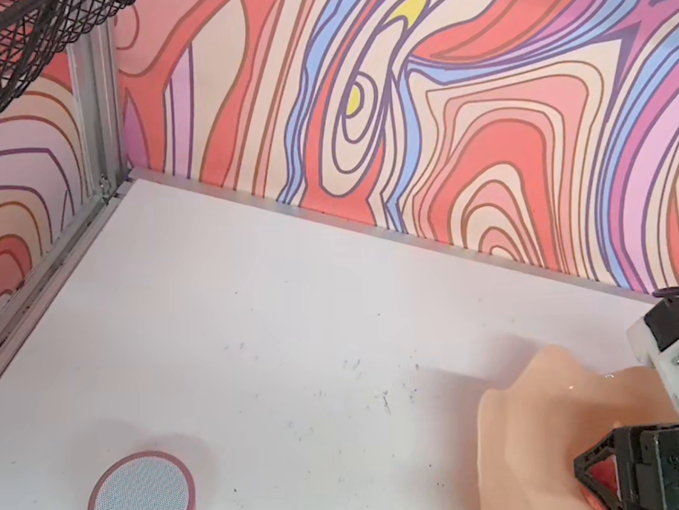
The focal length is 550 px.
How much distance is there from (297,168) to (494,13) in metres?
0.264

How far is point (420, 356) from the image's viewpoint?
0.529 metres

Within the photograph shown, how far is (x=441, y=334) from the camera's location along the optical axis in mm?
552

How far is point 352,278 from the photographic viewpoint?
58.4 centimetres

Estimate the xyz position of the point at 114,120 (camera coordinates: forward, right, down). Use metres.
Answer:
(0.626, -0.249, -0.141)

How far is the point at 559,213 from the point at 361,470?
37.4 centimetres

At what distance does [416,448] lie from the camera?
0.461 metres

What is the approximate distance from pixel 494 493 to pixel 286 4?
1.471 ft

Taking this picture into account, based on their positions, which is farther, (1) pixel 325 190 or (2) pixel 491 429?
(1) pixel 325 190

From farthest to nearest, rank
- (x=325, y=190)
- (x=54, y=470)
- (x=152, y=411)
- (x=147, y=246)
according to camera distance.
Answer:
(x=325, y=190) > (x=147, y=246) > (x=152, y=411) > (x=54, y=470)

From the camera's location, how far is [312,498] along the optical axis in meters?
0.418

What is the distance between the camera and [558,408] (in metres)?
0.472

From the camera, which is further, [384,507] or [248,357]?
[248,357]

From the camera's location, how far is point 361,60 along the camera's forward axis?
1.852 ft

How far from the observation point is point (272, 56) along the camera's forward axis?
573 millimetres

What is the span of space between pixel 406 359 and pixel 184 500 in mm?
243

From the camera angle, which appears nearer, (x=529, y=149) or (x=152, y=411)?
(x=152, y=411)

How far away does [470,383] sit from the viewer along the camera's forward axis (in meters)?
0.517

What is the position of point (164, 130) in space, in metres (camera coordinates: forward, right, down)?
(0.642, -0.199, -0.133)

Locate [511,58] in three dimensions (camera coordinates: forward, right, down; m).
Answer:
(0.543, 0.174, -0.184)

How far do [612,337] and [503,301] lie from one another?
125 millimetres

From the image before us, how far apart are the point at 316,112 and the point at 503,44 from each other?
20.4cm

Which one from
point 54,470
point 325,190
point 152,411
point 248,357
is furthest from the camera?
point 325,190
